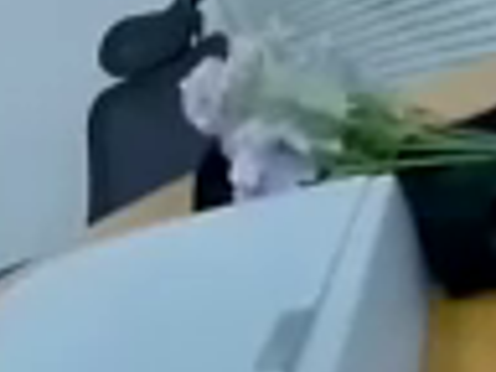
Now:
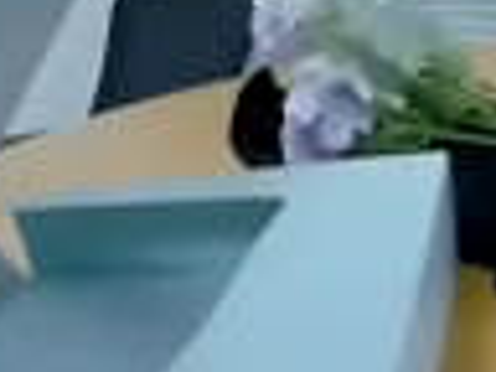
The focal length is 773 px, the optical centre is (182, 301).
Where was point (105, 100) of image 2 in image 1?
[95, 215]
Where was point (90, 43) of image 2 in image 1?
[76, 168]
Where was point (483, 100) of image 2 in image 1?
[417, 125]
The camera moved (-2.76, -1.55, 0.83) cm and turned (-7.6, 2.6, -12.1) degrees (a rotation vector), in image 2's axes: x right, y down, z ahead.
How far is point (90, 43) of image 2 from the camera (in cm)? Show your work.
Match in image 1: (76, 168)
Lens distortion: too large to triangulate
Depth by eye ≈ 171.6 cm
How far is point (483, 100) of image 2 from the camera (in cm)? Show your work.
Match in image 1: (417, 125)
Lens distortion: too large to triangulate
Depth by eye ≈ 40.4 cm
